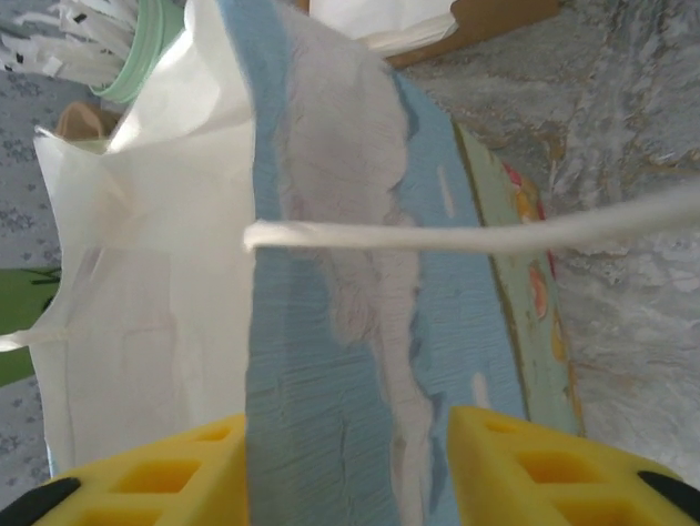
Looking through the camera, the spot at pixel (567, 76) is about 30.0 cm away.
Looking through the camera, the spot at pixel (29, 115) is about 72.9 cm away.
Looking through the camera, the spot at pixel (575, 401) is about 26.6 cm away.
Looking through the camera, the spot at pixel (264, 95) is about 9.5 cm away.
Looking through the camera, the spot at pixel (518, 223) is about 24.9 cm away.
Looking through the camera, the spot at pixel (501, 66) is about 32.9 cm away.
